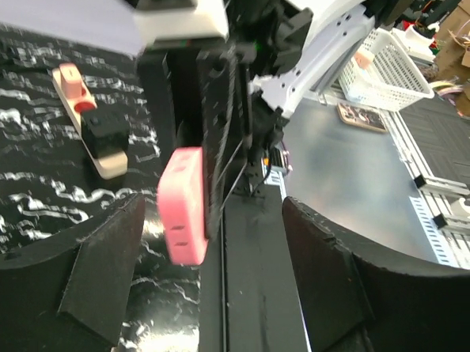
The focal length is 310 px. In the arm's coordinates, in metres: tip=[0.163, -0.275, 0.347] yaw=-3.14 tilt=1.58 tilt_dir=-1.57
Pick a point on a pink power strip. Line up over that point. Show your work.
Pink power strip: pixel (180, 202)
Where the gripper would land: (193, 247)
Gap right in the picture: about -0.014 m
Gap up in the picture: about 0.010 m
Picture right, in the arm's axes = (cos(yaw), sin(yaw)) = (cos(-3.14), sin(-3.14)) = (-1.000, -0.002)
Picture up, in the arm's axes = (-sin(yaw), cos(yaw)) = (0.002, -1.000)
Move = gap right * picture right + gap up * picture up = -0.014 * (-1.000, -0.002) + 0.010 * (0.002, -1.000) = (0.014, -0.010) m
Goal = tip + move = (0.163, -0.275) + (0.014, -0.010) = (0.177, -0.285) m
Length of the move = sqrt(0.014^2 + (-0.010)^2) = 0.017 m
Lined up to begin with (within 0.02 m)? 0.017 < 0.02, so yes
